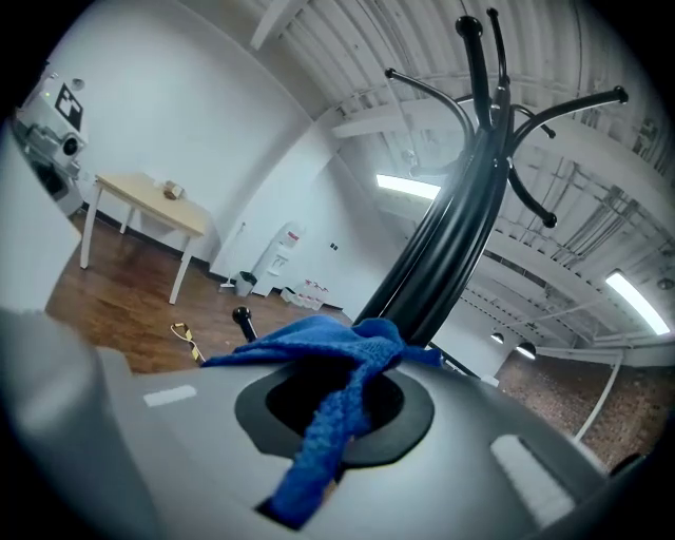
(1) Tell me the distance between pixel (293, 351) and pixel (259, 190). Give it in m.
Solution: The distance is about 2.284 m.
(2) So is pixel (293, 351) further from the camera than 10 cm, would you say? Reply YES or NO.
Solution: NO
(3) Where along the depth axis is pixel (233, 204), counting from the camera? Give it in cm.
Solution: 182.3 cm.
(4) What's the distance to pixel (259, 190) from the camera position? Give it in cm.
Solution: It's 183.8 cm away.
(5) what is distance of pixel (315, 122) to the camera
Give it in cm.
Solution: Its depth is about 175.2 cm.
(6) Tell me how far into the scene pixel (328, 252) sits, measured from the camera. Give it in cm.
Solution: Roughly 322.1 cm from the viewpoint.
